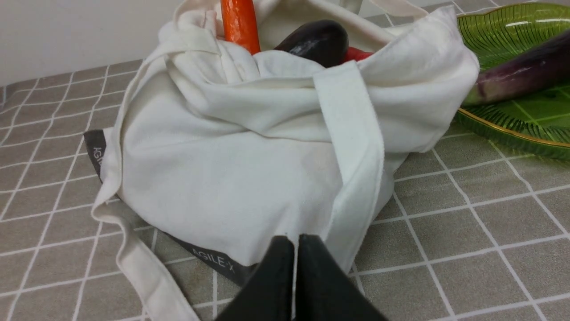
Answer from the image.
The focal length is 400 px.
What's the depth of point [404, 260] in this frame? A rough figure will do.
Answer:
About 27 cm from the camera.
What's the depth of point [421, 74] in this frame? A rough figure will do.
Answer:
About 25 cm from the camera.
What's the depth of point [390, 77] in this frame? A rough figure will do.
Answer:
About 25 cm from the camera.
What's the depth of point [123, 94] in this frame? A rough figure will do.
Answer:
About 48 cm from the camera.
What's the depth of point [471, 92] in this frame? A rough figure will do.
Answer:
About 37 cm from the camera.
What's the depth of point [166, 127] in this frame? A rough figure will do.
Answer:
About 27 cm from the camera.
